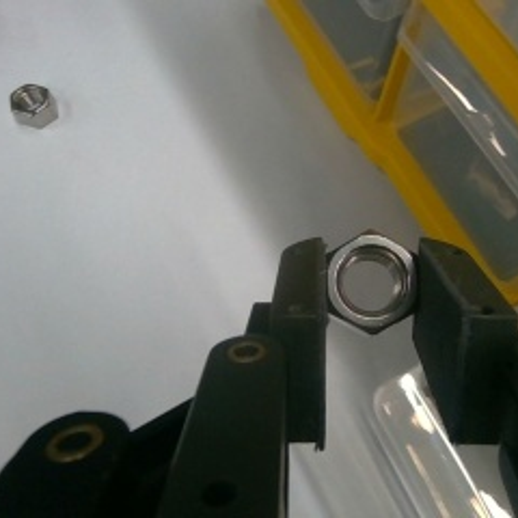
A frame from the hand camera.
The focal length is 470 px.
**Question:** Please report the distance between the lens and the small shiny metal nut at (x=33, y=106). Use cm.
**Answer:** about 27.0 centimetres

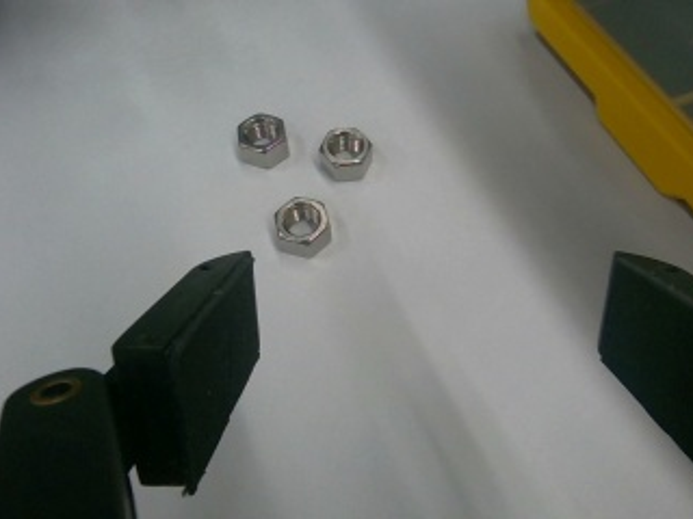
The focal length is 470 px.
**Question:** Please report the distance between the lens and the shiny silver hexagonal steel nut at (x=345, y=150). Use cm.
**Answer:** about 21.2 centimetres

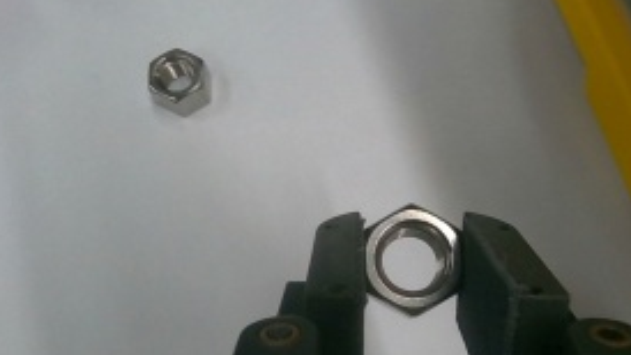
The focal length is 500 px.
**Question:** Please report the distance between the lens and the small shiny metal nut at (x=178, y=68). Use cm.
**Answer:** about 19.2 centimetres

